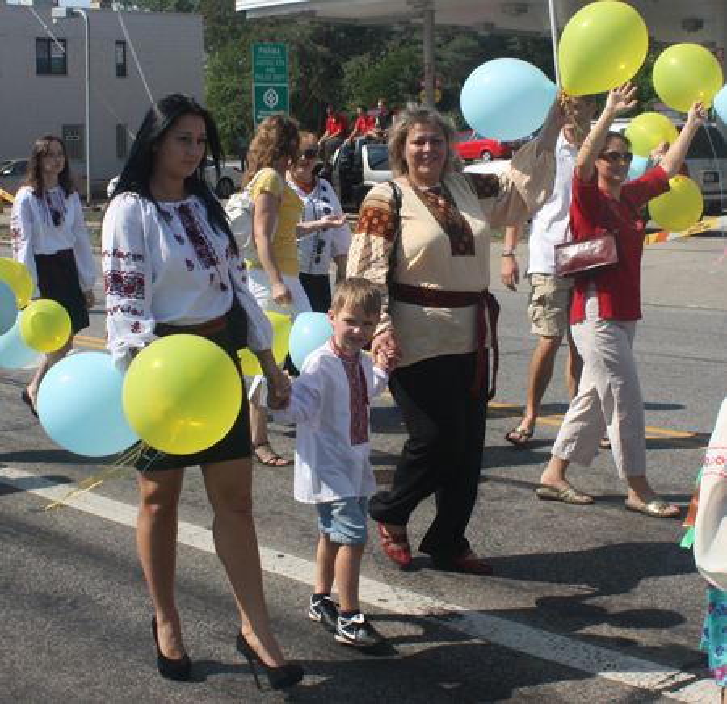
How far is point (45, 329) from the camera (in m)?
5.564
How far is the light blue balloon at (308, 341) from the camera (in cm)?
430.1
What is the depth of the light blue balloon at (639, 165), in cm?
610.9
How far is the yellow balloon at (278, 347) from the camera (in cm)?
461.7
